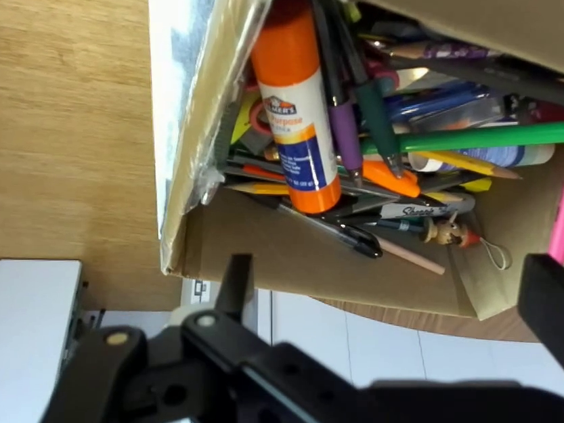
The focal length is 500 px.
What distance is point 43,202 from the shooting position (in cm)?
209.7

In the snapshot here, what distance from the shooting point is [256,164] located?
0.942 feet

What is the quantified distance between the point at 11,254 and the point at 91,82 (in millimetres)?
1297

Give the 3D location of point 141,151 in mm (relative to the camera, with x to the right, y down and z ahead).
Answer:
(-518, -221, 1852)

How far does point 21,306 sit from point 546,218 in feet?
8.346

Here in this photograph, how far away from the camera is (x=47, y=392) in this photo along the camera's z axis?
7.218ft

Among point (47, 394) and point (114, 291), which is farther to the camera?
point (114, 291)

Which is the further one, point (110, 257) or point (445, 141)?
point (110, 257)

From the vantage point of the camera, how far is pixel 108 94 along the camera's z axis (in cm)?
160.8

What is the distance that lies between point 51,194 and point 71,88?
63.1 cm

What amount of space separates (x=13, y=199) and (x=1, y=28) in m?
0.878

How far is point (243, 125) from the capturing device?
261mm

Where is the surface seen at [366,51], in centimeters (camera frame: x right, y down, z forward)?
(3.8, -7.3, 22.5)

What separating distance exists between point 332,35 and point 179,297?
9.660 feet

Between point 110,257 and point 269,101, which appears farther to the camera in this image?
point 110,257

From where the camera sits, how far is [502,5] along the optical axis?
0.538ft

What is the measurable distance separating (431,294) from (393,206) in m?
0.073

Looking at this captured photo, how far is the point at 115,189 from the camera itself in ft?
6.723

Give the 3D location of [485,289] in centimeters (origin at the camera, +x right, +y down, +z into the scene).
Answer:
(14.2, 5.4, 34.3)

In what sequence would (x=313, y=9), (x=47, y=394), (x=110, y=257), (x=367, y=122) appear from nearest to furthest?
(x=313, y=9)
(x=367, y=122)
(x=47, y=394)
(x=110, y=257)

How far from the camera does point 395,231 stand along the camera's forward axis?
35.1cm

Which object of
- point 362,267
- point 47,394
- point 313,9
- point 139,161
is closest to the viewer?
point 313,9

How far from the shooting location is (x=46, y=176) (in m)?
1.949
